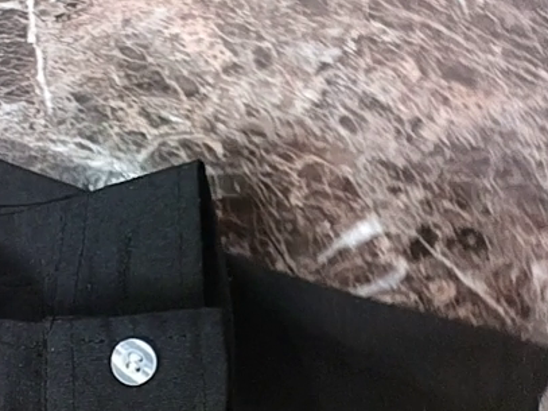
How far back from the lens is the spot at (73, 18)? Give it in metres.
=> 0.179 meters
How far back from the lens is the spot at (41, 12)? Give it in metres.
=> 0.184 meters
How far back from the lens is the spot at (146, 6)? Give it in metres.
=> 0.174 meters
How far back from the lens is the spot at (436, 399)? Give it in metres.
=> 0.125 meters
